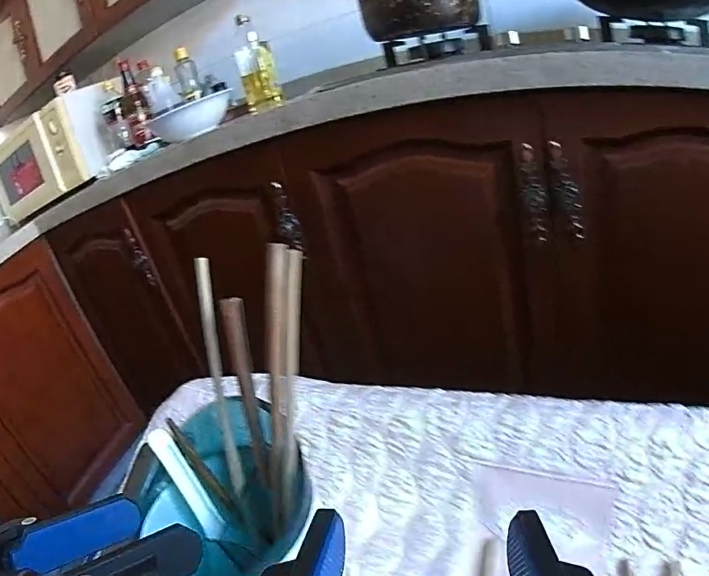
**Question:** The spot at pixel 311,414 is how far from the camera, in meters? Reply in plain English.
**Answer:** The spot at pixel 311,414 has a depth from the camera of 0.401 meters.

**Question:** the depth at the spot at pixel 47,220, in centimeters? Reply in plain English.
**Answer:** The spot at pixel 47,220 is at a depth of 105.9 centimeters.

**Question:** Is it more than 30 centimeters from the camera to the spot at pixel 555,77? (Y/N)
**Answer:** Y

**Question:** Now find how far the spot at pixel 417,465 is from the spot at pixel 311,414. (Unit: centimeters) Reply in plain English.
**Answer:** distance from the spot at pixel 311,414 to the spot at pixel 417,465 is roughly 10.6 centimeters

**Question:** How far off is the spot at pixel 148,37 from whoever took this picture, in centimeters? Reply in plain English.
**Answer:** In this image, the depth of the spot at pixel 148,37 is roughly 133.7 centimeters.

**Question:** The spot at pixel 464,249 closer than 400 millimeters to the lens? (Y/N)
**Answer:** N

